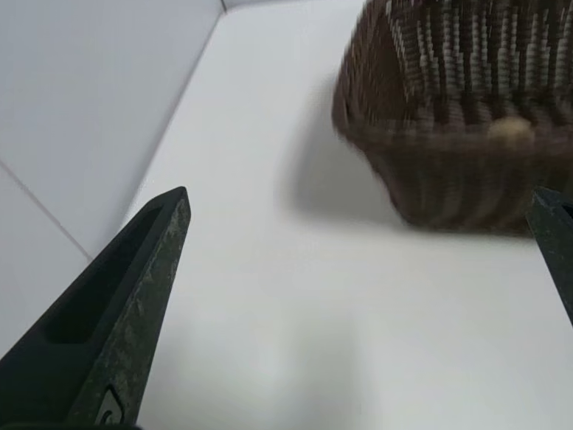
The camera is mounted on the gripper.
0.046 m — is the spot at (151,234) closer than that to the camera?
no
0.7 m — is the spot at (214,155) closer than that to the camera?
yes
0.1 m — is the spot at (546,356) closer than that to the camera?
no
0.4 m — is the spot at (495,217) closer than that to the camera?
yes
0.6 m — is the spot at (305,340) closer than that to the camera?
yes
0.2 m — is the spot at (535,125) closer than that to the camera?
no
